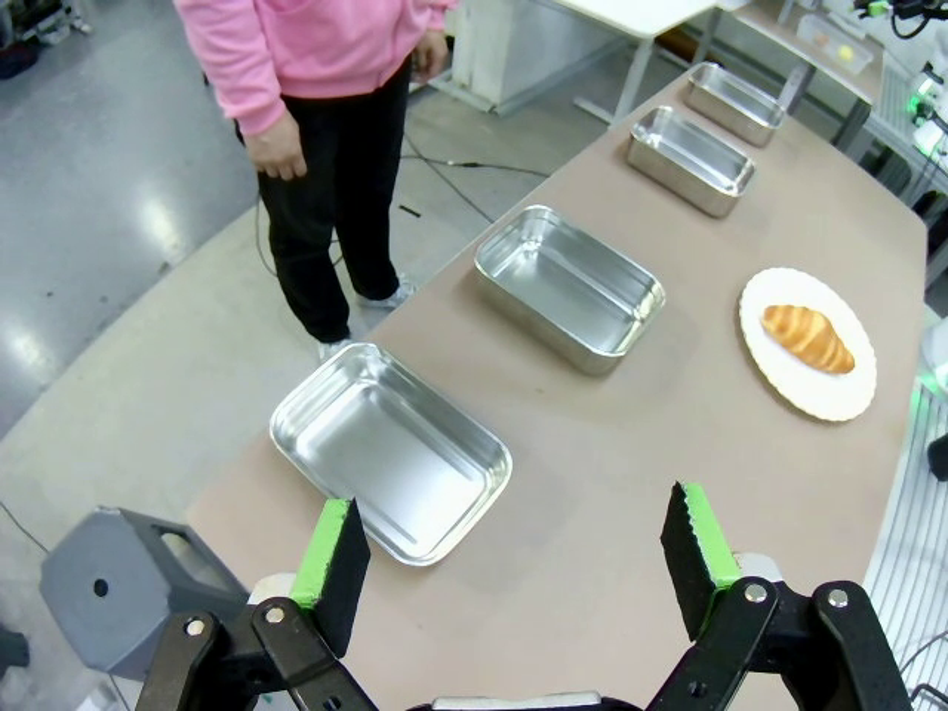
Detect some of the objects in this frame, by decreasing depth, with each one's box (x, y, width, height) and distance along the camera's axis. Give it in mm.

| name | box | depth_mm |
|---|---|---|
| silver metal tray | [684, 62, 101, 85] | 863 |
| silver metal tray | [628, 107, 127, 111] | 753 |
| silver metal tray | [475, 206, 190, 169] | 592 |
| croissant | [761, 305, 94, 70] | 556 |
| white plate | [739, 268, 138, 154] | 551 |
| silver metal tray | [270, 344, 243, 222] | 473 |

